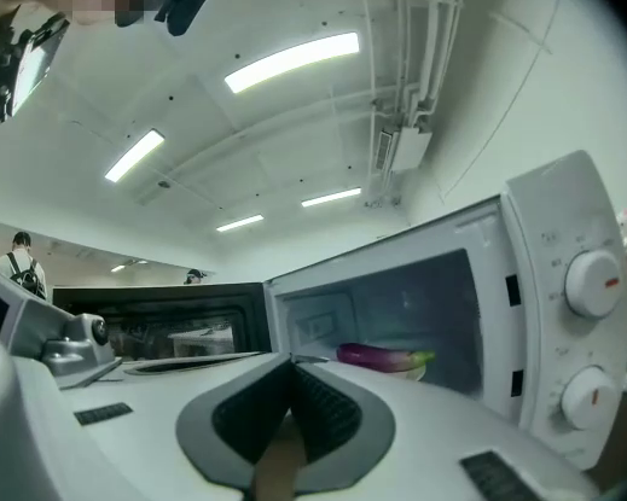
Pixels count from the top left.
In this picture, how far from the camera is pixel (205, 232) (m)? Reply in plain English.

The depth is 4.74 m.

the depth at pixel (307, 223) (m)? Reply in plain English.

About 4.89 m from the camera.

So is pixel (289, 220) further from the camera than 4 m, would you say? Reply YES or NO.

YES.

Range to pixel (170, 228) (m)? Reply in plain English.

That's 3.76 m.

what is distance of pixel (157, 181) to the camera
Report lengths in m. Reply in plain English.

That's 2.74 m.

Estimate how far from the lens pixel (346, 121) is. Report lengths in m. Reply in plain English.

Maybe 2.46 m.

